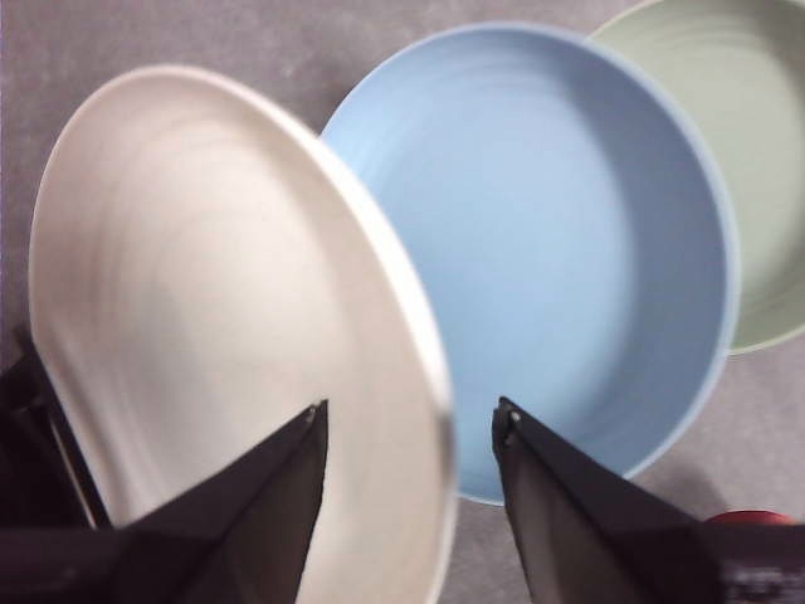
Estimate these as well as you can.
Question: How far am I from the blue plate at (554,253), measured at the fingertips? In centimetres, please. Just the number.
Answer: 13.8

